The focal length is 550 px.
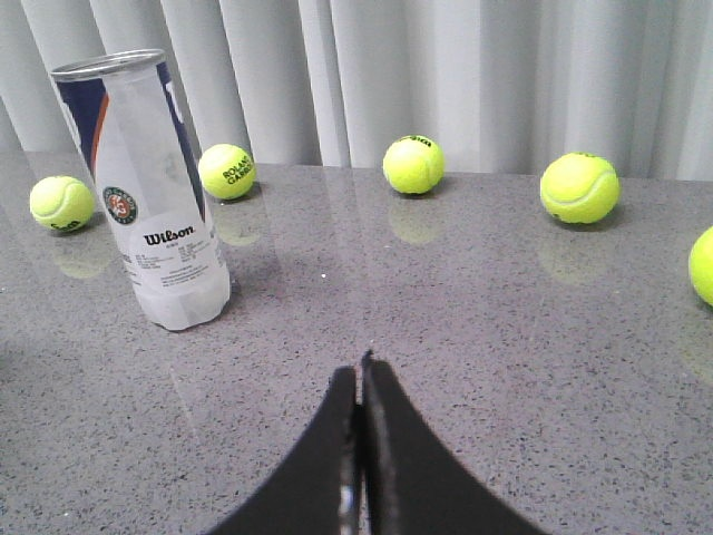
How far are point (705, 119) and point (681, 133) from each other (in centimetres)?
2.9

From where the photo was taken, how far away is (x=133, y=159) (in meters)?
0.362

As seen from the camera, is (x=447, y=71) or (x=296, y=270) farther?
(x=447, y=71)

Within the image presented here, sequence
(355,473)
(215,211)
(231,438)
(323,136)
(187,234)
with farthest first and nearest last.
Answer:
(323,136), (215,211), (187,234), (231,438), (355,473)

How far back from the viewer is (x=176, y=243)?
40.1 centimetres

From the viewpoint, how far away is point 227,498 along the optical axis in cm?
30.0

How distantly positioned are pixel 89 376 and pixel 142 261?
0.094 metres

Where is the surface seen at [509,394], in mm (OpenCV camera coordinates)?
(98, 87, 346)

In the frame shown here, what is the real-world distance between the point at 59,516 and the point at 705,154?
63.6 centimetres

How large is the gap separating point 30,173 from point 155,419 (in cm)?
70.3

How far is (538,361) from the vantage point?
0.369 m

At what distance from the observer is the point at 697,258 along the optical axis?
0.386 m

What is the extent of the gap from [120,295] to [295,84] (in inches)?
14.23

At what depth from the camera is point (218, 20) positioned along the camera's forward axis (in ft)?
2.307

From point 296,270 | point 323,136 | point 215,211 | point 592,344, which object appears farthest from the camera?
point 323,136

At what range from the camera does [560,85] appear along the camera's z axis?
60.2cm

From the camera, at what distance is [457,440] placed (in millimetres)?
317

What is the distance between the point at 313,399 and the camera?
36.0 centimetres

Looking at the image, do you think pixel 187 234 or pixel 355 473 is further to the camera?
pixel 187 234

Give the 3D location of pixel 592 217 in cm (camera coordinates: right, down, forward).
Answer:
(21.8, -3.4, 50.4)

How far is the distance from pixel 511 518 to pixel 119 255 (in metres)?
0.592

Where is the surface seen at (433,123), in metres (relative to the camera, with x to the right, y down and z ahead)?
(0.099, -0.160, 0.671)

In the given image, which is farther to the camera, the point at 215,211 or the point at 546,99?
the point at 215,211
